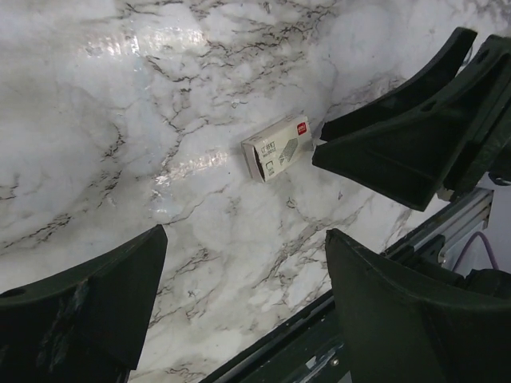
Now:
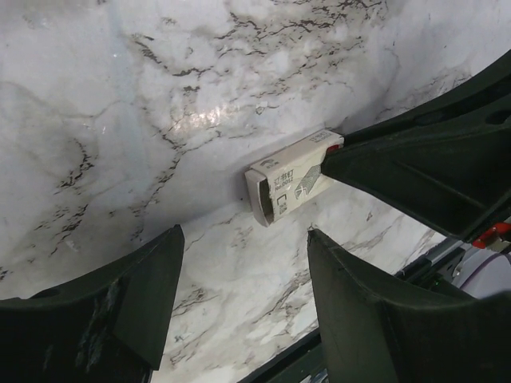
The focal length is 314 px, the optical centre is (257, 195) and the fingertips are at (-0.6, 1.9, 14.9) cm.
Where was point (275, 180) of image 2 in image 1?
[261, 149]
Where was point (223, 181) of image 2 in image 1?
[214, 157]
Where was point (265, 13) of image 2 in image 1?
[230, 39]
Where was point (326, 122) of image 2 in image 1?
[287, 114]
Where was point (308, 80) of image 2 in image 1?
[267, 83]
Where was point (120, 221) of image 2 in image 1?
[143, 185]
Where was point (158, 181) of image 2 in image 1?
[167, 155]
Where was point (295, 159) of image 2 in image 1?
[274, 134]
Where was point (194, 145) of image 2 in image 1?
[190, 130]
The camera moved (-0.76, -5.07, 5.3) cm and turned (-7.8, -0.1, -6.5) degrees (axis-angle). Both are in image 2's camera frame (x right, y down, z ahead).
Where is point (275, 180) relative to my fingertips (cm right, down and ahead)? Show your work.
Match in image 1: (261, 149)
Lens distortion: small
With the camera's turn undone = (261, 149) rotated by (7.8, 0.1, 6.5) degrees = (269, 105)
Shift in y = 105 − 180 = -75 px
Pixels from centre = 105 − 195 = -90 px
Depth = (focal length × move down − pixels from centre × move ahead) / shift = (314 × (-5.07) − (-90) × 5.3) / (-75) = (-1591.98 − (-477)) / (-75) = -1114.98 / (-75) = 14.9 cm
Right of the camera = (x − centre x) × depth / focal length = (275 − 257) × 14.9 / 314 = 0.9 cm
Down from the camera = (y − centre y) × depth / focal length = (180 − 195) × 14.9 / 314 = -0.7 cm
From the fingertips = (right, down, depth) − fingertips = (0.9, -0.7, 14.9) − (-0.6, 1.9, 14.9) = (1.5, -2.6, 0.0) cm
Would closing now pinch that exact spot? no
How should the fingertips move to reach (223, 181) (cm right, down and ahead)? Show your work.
Match in image 1: (214, 157)
Lens distortion: small
With the camera's turn undone = (214, 157) rotated by (7.8, 0.1, 6.5) degrees = (221, 108)
Shift in y = 108 − 181 = -73 px
Pixels from centre = 108 − 195 = -87 px
Depth = (focal length × move down − pixels from centre × move ahead) / shift = (314 × (-5.07) − (-87) × 5.3) / (-73) = (-1591.98 − (-461.1)) / (-73) = -1130.88 / (-73) = 15.5 cm
Right of the camera = (x − centre x) × depth / focal length = (223 − 257) × 15.5 / 314 = -1.7 cm
Down from the camera = (y − centre y) × depth / focal length = (181 − 195) × 15.5 / 314 = -0.7 cm
From the fingertips = (right, down, depth) − fingertips = (-1.7, -0.7, 15.5) − (-0.6, 1.9, 14.9) = (-1.1, -2.6, 0.6) cm
Would closing now pinch that exact spot? no
